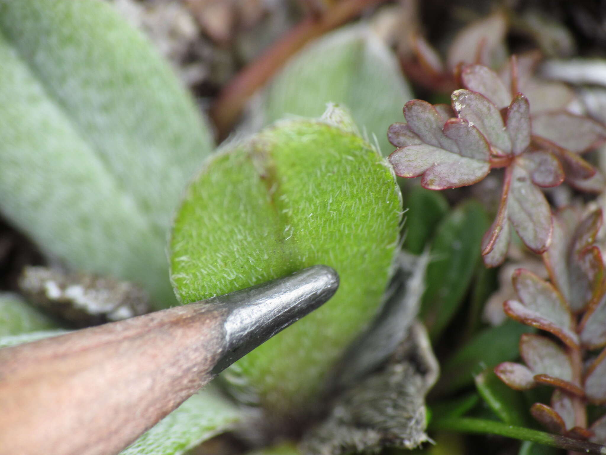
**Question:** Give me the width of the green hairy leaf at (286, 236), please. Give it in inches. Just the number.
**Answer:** 0.3

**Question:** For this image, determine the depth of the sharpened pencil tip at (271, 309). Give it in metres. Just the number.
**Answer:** 0.023

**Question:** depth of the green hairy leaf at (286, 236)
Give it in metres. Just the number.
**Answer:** 0.025

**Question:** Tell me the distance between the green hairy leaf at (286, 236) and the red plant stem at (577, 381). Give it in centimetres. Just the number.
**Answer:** 1.3

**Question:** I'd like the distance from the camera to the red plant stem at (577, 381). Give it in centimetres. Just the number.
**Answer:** 2.7

